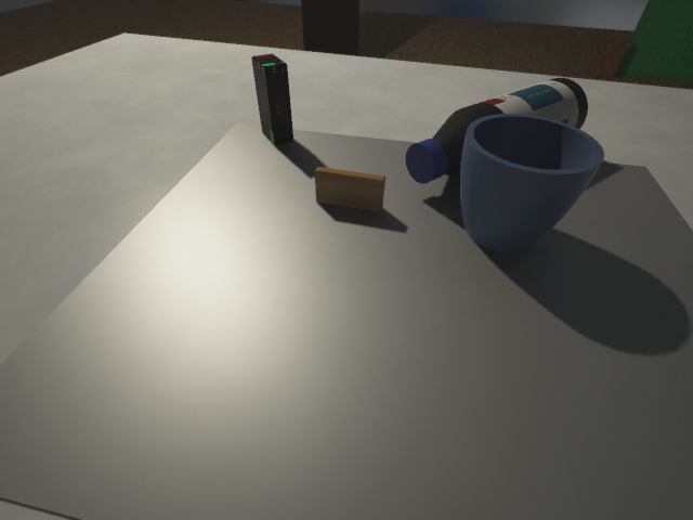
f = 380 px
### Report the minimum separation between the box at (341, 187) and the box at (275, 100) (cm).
9

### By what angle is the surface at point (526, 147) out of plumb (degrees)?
7

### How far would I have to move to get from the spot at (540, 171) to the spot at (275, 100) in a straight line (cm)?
23

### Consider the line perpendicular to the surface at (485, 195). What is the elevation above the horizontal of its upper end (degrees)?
8

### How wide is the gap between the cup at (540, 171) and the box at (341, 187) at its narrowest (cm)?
5

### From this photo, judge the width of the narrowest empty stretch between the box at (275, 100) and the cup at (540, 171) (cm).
17

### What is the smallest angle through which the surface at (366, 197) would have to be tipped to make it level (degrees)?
90

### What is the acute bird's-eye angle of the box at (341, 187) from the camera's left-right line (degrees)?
14

